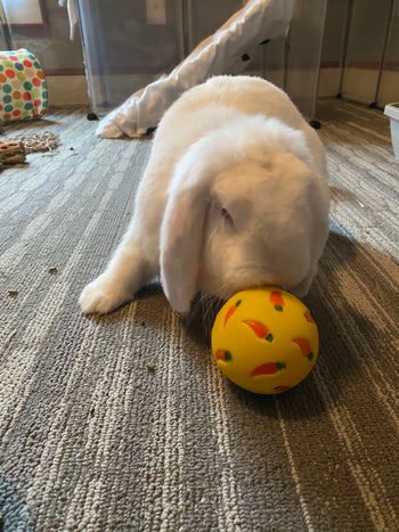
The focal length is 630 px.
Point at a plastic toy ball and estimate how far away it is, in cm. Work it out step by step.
Position in the image: (265, 340)
Edges: (222, 307), (307, 374)
Size in the image = √((307 - 222)² + (374 - 307)²) = 108 px
True size ≈ 7.5 cm
Distance = focal length × true size / size in the image = 630 × 7.5 / 108 = 43.8 cm
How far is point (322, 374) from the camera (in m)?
0.49
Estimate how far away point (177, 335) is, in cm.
53.6
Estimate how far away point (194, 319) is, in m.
0.56
